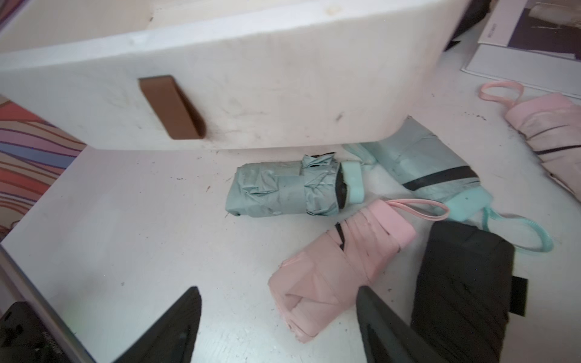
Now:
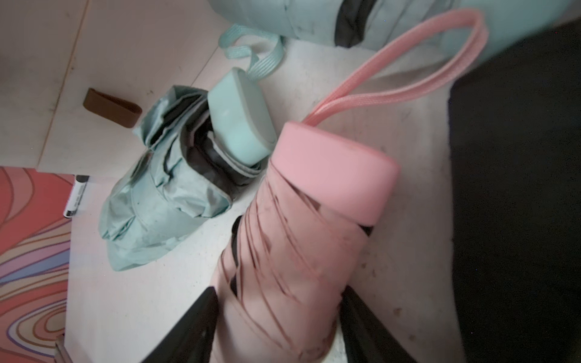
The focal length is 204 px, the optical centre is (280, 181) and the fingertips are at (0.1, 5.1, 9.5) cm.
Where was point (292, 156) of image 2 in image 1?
[382, 213]
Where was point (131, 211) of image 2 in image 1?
[276, 186]
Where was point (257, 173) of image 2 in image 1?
[349, 208]
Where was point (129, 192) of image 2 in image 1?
[277, 177]
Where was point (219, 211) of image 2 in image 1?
[324, 214]
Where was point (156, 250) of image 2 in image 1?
[264, 213]
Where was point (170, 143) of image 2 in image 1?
[325, 173]
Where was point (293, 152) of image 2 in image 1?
[384, 211]
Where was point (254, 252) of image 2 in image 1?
[355, 238]
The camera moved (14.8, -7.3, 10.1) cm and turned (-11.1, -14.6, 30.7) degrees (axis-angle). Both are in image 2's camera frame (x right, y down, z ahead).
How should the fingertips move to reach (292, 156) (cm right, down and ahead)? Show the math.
Match in image 1: (382, 213)
Lens distortion: small
With the camera's turn undone = (382, 213) rotated by (11.1, 14.6, -30.7) degrees = (450, 93)
Disparity in x = 450 - 292 = 158 px
Pixels from centre = 450 - 280 = 170 px
Depth = (focal length * move right - pixels from centre * move ahead) / disparity = (204 * 14.8 - 170 * 10.1) / 158 = (3019.2 - 1717) / 158 = 1302.2 / 158 = 8.2 cm
Right of the camera = (x - centre x) * depth / focal length = (292 - 280) * 8.2 / 204 = 0.5 cm
Down from the camera = (y - centre y) * depth / focal length = (156 - 181) * 8.2 / 204 = -1.0 cm
From the fingertips = (right, down, depth) - fingertips = (0.5, -1.0, 8.2) - (0.1, 5.1, 9.5) = (0.4, -6.1, -1.3) cm
Is that point where the fingertips would close? no
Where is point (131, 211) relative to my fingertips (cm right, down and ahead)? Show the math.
Match in image 1: (276, 186)
Lens distortion: small
With the camera's turn undone = (276, 186) rotated by (11.1, 14.6, -30.7) degrees = (319, 135)
Disparity in x = 319 - 131 = 188 px
Pixels from centre = 319 - 280 = 39 px
Depth = (focal length * move right - pixels from centre * move ahead) / disparity = (204 * 14.8 - 39 * 10.1) / 188 = (3019.2 - 393.9) / 188 = 2625.3 / 188 = 14.0 cm
Right of the camera: about -10.3 cm
Down from the camera: about 1.9 cm
From the fingertips = (right, down, depth) - fingertips = (-10.3, 1.9, 14.0) - (0.1, 5.1, 9.5) = (-10.4, -3.2, 4.5) cm
Is that point where the fingertips would close? no
